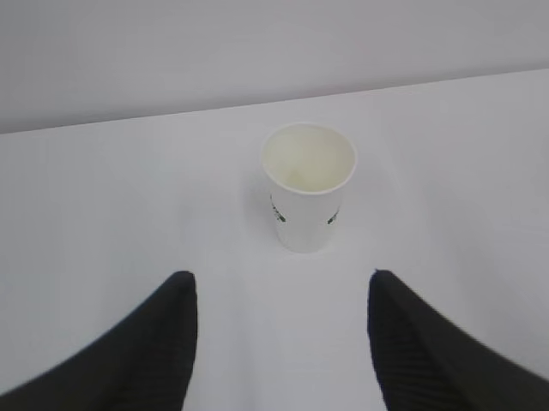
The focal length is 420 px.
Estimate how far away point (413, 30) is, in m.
0.575
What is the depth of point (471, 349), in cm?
7.7
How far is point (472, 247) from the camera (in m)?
0.441
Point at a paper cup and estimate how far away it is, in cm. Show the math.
Position in the image: (307, 158)
Edges: (280, 241), (320, 126)
Apparent span = sqrt((320 - 280)**2 + (241 - 126)**2) = 122 px
Real span ~ 12.5 cm
Depth = focal length * real span / apparent span = 420 * 12.5 / 122 = 43.0 cm
